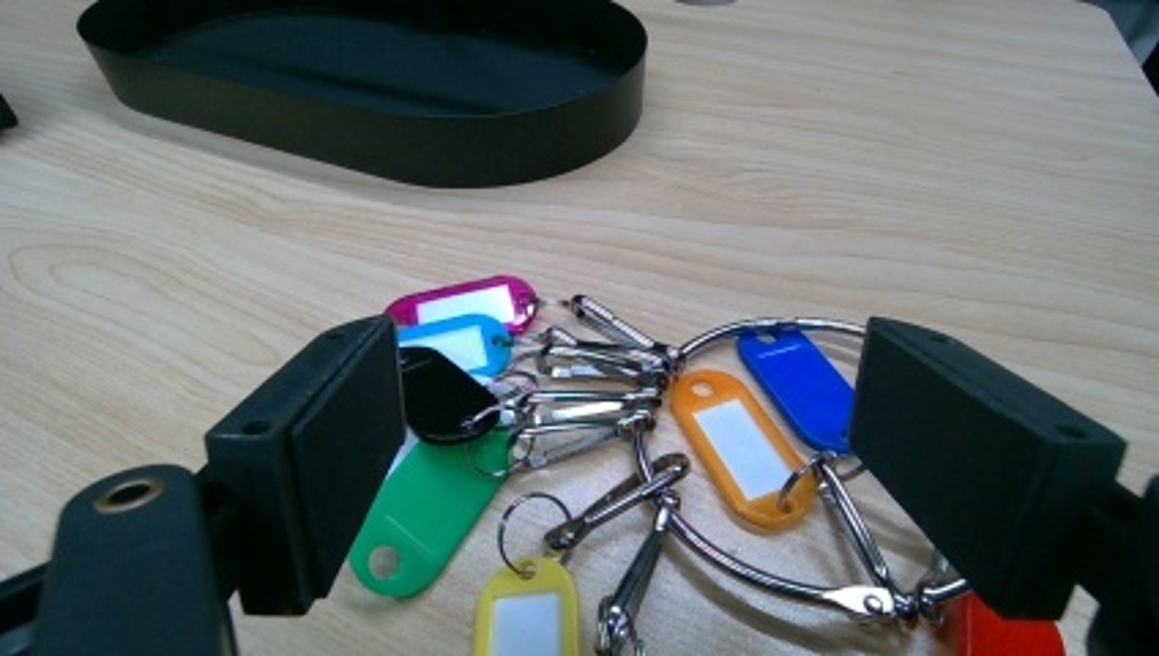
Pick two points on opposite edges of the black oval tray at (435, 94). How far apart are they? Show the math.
Actual size ~ 24.7 cm
Edge pixels: (116, 92), (641, 92)
Apparent size = 641 - 116 = 525 px
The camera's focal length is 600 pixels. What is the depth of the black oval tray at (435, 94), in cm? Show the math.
Distance from the camera = focal length * actual size / apparent size = 600 * 24.7 / 525 = 28.2 cm
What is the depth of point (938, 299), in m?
0.191
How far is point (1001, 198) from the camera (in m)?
0.232
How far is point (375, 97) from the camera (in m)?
0.294
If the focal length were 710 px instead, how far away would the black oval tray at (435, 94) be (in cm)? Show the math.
Distance from the camera = focal length * actual size / apparent size = 710 * 24.7 / 525 = 33.4 cm
